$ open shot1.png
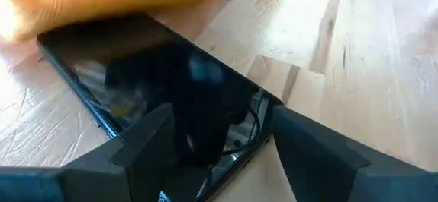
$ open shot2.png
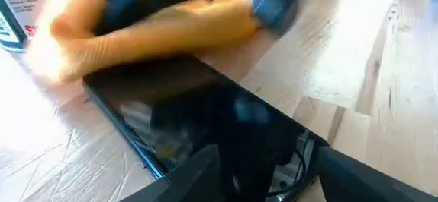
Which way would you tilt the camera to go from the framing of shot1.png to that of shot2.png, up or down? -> up
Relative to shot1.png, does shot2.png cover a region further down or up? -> up
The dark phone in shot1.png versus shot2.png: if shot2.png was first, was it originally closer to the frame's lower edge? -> yes
